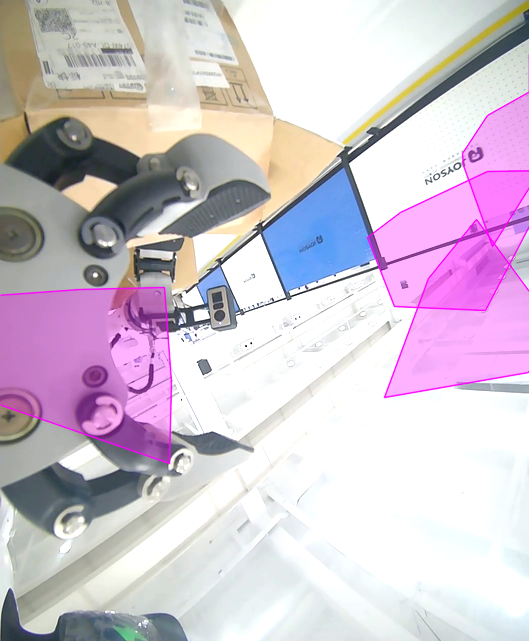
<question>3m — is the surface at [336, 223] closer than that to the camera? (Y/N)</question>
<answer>Y.</answer>
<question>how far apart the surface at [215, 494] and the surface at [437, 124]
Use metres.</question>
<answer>6.04</answer>
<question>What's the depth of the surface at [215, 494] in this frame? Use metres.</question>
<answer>4.61</answer>
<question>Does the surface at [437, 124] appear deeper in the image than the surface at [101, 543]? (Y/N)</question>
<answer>N.</answer>
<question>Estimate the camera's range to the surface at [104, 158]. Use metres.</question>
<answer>0.07</answer>
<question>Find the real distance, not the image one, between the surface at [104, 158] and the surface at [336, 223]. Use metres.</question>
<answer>2.75</answer>
